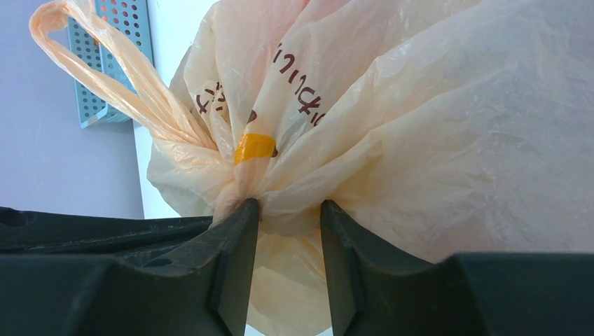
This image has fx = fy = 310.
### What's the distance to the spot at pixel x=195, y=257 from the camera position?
3 inches

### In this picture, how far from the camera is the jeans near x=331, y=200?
I can't see the jeans here.

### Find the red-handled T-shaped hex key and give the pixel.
This image doesn't seem to have a red-handled T-shaped hex key in it.

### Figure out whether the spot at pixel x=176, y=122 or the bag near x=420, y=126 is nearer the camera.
the bag near x=420, y=126

